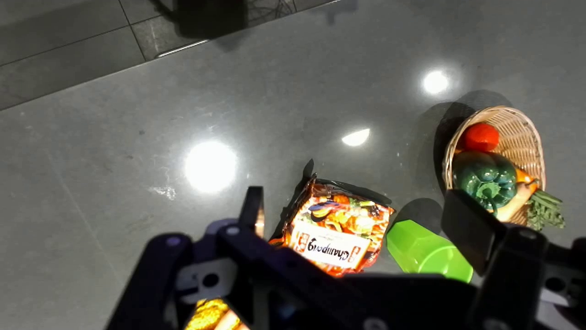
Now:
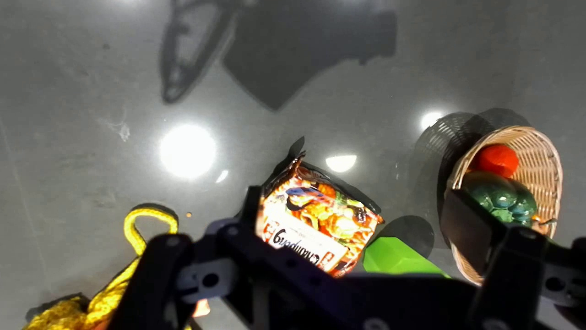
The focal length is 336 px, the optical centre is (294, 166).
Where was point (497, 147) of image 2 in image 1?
[478, 126]
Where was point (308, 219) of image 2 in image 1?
[332, 225]
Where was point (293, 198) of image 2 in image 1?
[315, 212]
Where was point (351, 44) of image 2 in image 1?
[333, 75]
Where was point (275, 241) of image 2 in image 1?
[310, 249]
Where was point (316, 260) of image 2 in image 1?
[346, 255]
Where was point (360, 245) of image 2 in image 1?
[380, 235]
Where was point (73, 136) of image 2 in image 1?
[133, 206]
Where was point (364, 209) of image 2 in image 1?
[376, 206]
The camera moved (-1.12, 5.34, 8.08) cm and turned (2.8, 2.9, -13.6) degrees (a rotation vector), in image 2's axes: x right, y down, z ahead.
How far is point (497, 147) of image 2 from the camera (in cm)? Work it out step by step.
Match in image 1: (478, 126)
Lens distortion: small
With the camera's turn undone = (478, 126) rotated by (-2.8, -2.9, 13.6) degrees = (459, 184)
Parallax in x = 459 - 497 = -38 px
Pixels from centre = 459 - 294 = 165 px
Depth = (focal length · move right - pixels from centre · move ahead) / parallax = (336 · (-1.12) - 165 · 8.08) / (-38) = (-376.32 - 1333.2) / (-38) = -1709.52 / (-38) = 45.0 cm
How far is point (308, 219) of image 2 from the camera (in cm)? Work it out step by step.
Match in image 1: (332, 225)
Lens distortion: small
With the camera's turn undone = (332, 225) rotated by (-2.8, -2.9, 13.6) degrees = (298, 247)
Parallax in y = 247 - 219 = 28 px
Pixels from centre = 247 - 166 = 81 px
Depth = (focal length · move down - pixels from centre · move ahead) / parallax = (336 · 5.34 - 81 · 8.08) / 28 = (1794.24 - 654.48) / 28 = 1139.76 / 28 = 40.7 cm
